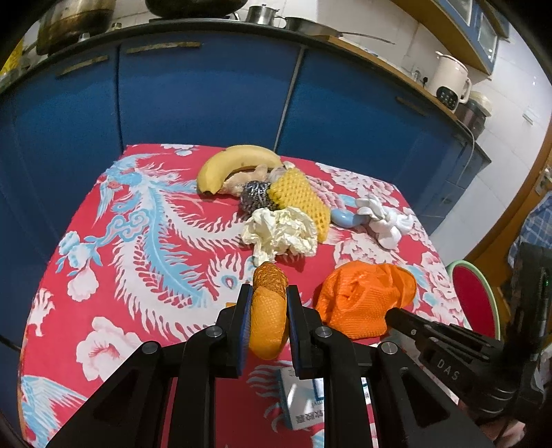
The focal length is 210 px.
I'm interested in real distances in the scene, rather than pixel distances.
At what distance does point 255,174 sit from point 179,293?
182mm

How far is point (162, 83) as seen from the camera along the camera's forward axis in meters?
0.305

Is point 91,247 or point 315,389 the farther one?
point 91,247

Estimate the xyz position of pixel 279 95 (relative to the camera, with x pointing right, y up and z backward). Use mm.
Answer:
(17, 308, -396)

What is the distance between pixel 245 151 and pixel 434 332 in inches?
12.30

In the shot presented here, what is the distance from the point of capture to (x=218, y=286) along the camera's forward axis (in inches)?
7.17

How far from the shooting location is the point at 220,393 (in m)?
0.121

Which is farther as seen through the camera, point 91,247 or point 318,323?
point 91,247

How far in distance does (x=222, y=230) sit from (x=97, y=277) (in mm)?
145

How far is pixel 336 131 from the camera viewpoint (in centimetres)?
49.3

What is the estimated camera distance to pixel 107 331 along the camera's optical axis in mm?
125

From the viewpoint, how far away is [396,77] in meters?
0.361

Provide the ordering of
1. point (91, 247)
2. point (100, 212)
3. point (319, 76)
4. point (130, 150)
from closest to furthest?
point (91, 247), point (100, 212), point (130, 150), point (319, 76)

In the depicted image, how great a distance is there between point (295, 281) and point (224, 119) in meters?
0.387

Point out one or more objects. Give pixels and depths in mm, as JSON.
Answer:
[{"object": "crumpled cream-white paper wad", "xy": [279, 233], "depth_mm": 191}, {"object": "grey steel scouring ball", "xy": [255, 198], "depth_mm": 221}, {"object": "yellow banana", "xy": [238, 162], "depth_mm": 289}, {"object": "table", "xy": [145, 262], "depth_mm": 178}]

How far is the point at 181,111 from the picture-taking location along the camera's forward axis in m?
0.368

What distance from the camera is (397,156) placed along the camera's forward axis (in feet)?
1.948

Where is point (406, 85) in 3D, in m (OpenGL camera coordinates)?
(0.368, 0.410, -0.381)
